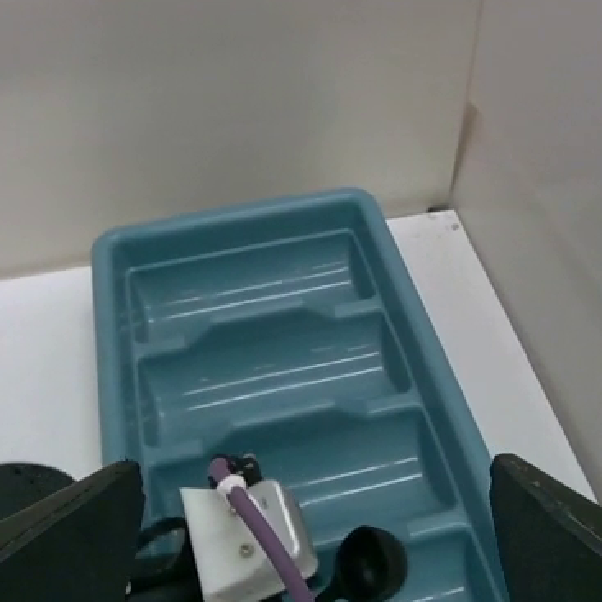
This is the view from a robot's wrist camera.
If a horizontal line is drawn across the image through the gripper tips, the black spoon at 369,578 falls below it.
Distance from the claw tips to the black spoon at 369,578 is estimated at 9.7 in.
